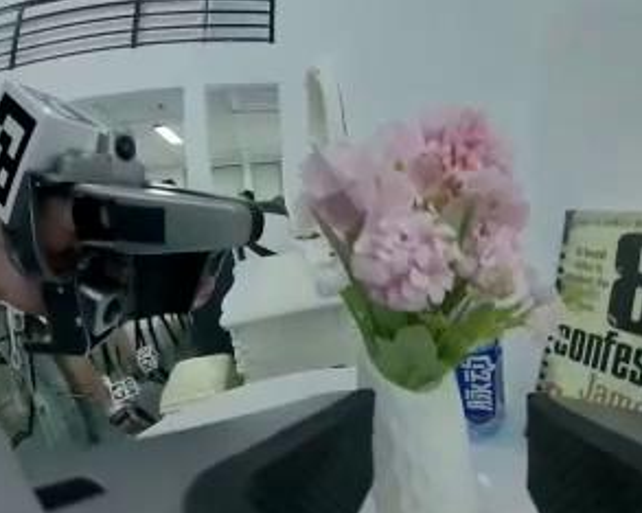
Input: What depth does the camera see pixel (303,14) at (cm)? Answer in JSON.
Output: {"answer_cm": 169.3}
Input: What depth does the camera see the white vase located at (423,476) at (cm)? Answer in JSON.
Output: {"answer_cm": 17.3}
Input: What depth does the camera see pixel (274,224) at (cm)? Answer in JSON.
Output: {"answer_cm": 203.9}
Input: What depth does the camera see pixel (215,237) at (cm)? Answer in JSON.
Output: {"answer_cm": 18.5}
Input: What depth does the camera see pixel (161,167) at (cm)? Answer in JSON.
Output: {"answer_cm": 423.5}
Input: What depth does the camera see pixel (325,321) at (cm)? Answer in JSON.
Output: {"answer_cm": 101.6}
